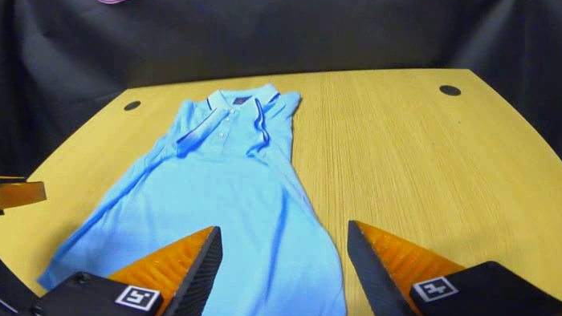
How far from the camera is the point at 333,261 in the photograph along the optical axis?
25.8 centimetres

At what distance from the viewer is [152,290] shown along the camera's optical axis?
77 mm

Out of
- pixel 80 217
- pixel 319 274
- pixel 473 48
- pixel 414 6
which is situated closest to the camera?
pixel 319 274

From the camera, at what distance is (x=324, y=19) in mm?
531

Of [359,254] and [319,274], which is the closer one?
[359,254]

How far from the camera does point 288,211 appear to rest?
32.4 centimetres

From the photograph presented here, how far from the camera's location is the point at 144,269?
0.313 feet

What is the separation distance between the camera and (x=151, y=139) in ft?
1.617

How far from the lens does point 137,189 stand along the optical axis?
0.373m

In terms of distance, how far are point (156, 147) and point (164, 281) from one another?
0.401 metres

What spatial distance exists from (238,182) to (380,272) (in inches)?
11.59

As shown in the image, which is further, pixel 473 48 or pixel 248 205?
pixel 473 48

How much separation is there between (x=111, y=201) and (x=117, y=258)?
0.118 m

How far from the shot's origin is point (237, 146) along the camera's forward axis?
1.428 ft

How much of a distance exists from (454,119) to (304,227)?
0.369m

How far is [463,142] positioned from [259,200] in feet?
1.152

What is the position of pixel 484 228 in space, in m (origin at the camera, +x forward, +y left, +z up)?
(0.237, -0.254, -0.116)

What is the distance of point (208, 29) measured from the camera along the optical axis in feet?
1.867

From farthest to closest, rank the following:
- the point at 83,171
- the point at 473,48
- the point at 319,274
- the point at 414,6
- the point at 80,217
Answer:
the point at 473,48
the point at 414,6
the point at 83,171
the point at 80,217
the point at 319,274

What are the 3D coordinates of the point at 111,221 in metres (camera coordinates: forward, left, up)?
(0.321, 0.255, -0.122)

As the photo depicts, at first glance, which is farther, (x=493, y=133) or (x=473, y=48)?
(x=473, y=48)

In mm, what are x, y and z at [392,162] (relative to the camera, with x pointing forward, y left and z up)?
(361, -168, -12)

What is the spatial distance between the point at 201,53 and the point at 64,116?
1.970ft
